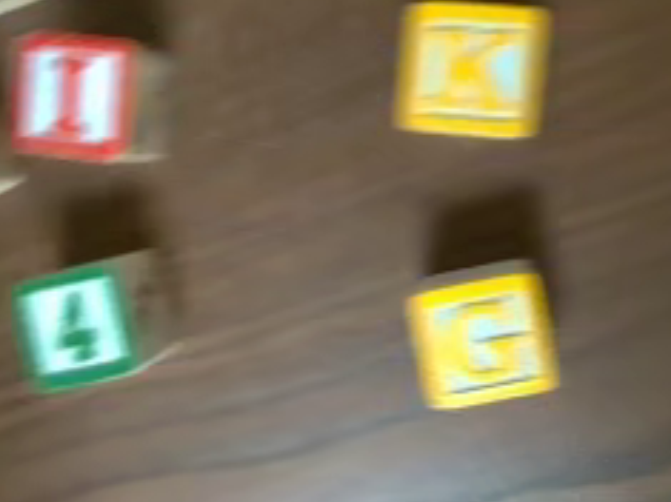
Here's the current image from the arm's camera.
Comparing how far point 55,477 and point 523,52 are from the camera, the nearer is point 523,52.
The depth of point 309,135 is 26.0 cm.
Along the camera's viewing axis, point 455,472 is 26.2 cm out.
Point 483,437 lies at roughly 26.0 cm from the camera.
